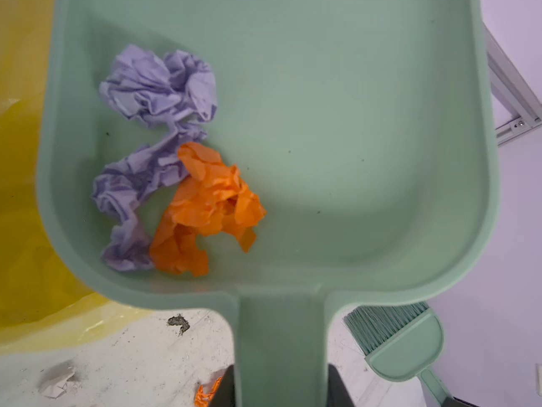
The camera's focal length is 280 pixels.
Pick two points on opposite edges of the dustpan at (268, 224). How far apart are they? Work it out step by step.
Physical size ≈ 12.9 cm
Endpoints: (44, 224), (492, 224)
Size in pixels = 492 − 44 = 448 px
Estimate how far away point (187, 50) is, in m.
0.115
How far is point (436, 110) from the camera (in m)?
0.115
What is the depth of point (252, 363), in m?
0.075
